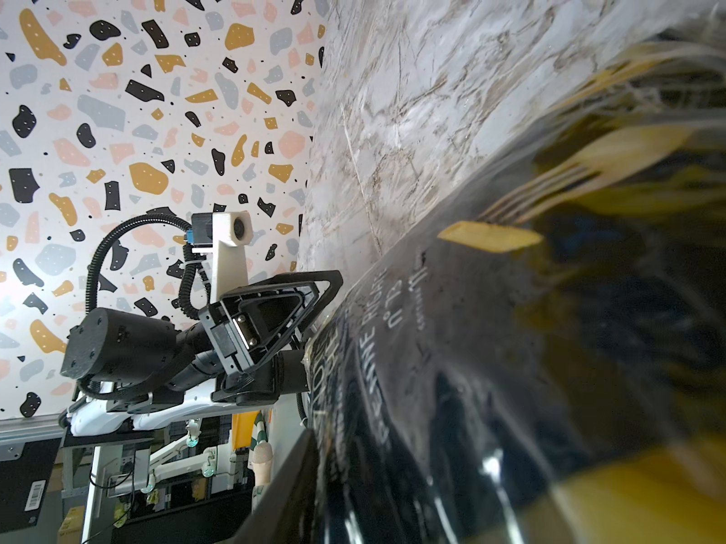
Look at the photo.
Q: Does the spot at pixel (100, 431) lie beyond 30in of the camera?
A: No
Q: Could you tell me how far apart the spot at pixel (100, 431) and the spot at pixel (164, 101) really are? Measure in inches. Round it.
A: 22in
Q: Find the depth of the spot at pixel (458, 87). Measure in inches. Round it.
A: 10in
